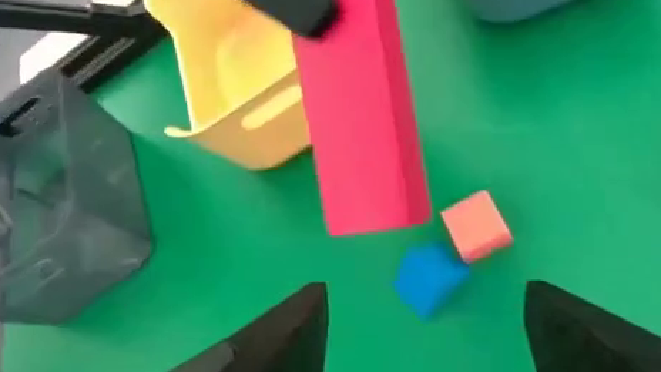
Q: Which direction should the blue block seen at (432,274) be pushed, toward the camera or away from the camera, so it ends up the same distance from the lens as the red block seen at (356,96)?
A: toward the camera
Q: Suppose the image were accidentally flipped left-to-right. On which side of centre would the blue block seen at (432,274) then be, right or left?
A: left
